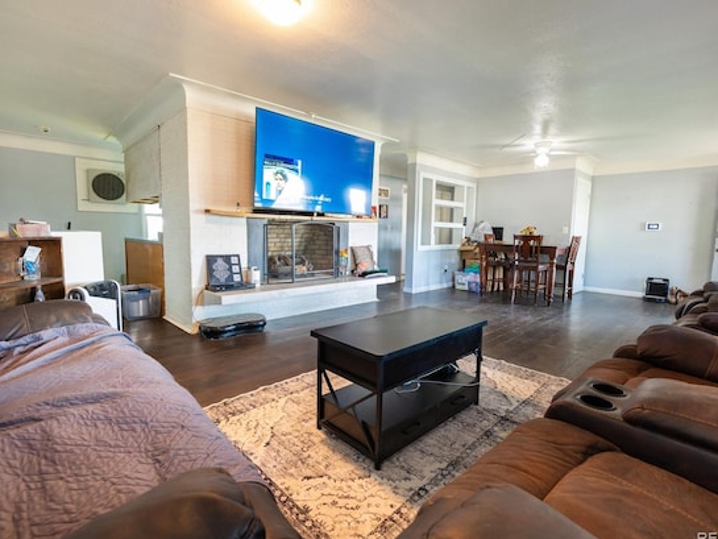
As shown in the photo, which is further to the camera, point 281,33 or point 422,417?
point 281,33

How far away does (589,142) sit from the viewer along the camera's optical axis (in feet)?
17.1

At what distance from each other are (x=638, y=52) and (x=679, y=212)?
483cm

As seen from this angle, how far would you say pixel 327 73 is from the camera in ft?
10.2

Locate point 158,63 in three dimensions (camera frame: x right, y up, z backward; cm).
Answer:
(-171, 175, -302)

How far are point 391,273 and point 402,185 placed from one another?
2.09 meters

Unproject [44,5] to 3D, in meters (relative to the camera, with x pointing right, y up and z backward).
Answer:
(-1.98, 1.66, -2.24)

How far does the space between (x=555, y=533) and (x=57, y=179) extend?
23.8 feet

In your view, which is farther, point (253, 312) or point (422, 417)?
point (253, 312)

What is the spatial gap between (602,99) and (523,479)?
13.3 feet

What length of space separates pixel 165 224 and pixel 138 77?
155cm

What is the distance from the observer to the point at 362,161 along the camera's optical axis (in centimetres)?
483

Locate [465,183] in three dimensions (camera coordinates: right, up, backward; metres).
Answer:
(2.22, 1.77, -7.32)

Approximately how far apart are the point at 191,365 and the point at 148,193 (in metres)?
2.94

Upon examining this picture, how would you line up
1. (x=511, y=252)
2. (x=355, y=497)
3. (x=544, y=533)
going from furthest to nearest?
(x=511, y=252) → (x=355, y=497) → (x=544, y=533)

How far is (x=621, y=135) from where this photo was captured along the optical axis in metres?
4.79

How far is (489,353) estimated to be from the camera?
328 centimetres

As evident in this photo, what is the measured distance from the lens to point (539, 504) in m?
0.62

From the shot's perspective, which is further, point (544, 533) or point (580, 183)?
point (580, 183)

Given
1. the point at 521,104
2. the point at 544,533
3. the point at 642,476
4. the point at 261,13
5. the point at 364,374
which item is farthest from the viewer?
the point at 521,104

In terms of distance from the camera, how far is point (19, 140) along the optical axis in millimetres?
5200

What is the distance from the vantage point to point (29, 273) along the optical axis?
8.25ft

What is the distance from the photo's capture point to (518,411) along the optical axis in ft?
7.35
